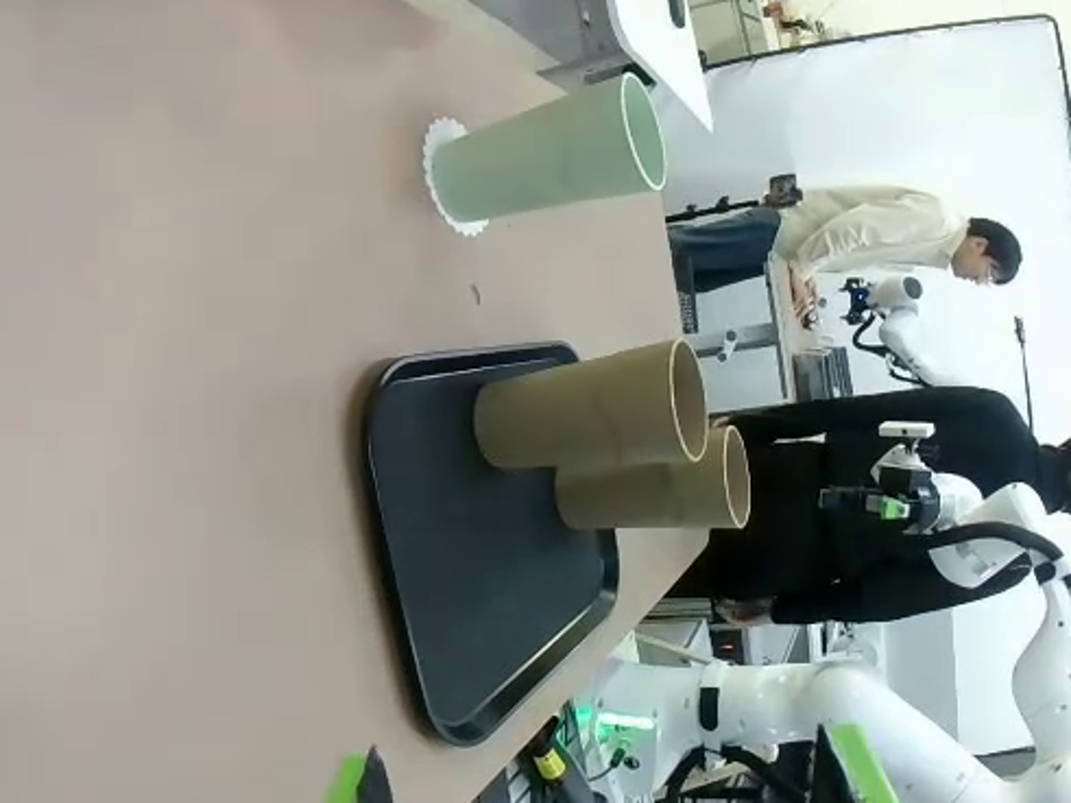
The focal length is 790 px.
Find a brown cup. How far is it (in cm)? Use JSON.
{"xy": [629, 406], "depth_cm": 51.9}
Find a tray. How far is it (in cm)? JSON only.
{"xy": [498, 590], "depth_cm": 58.6}
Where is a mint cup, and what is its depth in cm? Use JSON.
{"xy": [585, 145], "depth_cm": 50.0}
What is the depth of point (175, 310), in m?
0.331
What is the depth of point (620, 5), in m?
1.090
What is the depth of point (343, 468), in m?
0.440
